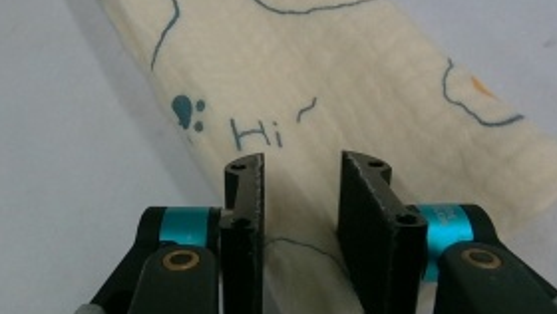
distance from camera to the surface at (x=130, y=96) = 15.3cm
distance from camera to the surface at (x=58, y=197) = 13.9cm
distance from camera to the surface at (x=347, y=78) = 12.6cm
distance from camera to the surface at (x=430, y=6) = 14.3cm
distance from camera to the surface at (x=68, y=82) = 16.4cm
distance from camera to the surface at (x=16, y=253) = 13.2cm
